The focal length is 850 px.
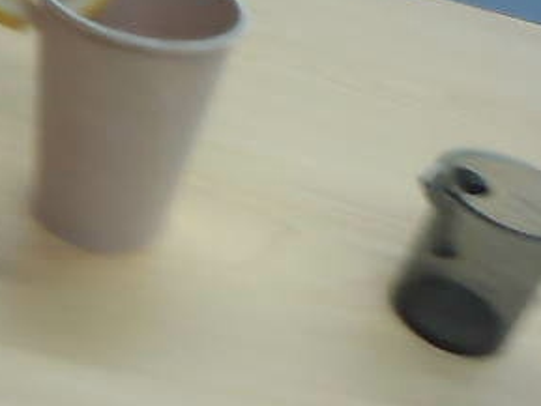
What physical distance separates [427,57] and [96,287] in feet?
1.185

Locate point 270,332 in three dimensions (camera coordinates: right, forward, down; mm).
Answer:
(0, 316, 48)

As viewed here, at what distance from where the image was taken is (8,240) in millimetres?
313

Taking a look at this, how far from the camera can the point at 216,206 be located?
0.372m

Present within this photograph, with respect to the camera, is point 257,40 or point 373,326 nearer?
point 373,326

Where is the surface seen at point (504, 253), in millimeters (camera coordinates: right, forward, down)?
(82, 306, 18)

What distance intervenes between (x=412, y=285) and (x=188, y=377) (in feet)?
0.336

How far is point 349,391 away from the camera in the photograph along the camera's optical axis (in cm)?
30.1

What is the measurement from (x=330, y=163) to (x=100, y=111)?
0.575ft

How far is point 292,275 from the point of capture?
0.347 meters

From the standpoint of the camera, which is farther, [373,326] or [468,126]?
[468,126]

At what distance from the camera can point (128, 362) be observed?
28.1 centimetres

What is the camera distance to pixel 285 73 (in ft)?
1.662

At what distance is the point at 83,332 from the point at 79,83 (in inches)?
3.31

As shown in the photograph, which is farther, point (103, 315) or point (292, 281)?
point (292, 281)

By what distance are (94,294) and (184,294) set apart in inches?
1.37

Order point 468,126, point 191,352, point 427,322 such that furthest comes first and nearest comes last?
point 468,126
point 427,322
point 191,352

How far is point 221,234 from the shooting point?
35.6cm

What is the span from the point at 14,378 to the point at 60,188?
77 millimetres

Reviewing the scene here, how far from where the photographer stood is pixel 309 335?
320 mm

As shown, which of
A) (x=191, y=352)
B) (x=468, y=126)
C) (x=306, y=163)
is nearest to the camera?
(x=191, y=352)

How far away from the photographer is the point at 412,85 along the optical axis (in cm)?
54.8

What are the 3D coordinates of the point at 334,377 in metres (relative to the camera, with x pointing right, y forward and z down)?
(0.023, 0.305, 0.063)
